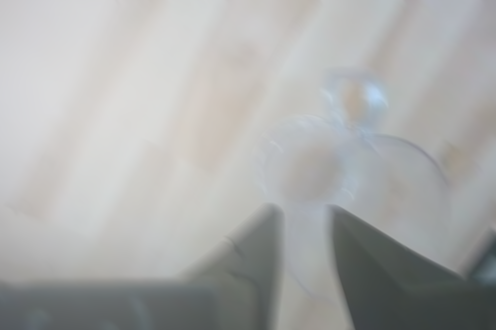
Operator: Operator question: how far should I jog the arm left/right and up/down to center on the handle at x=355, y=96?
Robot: To point right at the handle at x=355, y=96, I need to shift 4.0 centimetres right and 3.3 centimetres up.
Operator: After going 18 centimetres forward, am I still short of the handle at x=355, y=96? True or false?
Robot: false
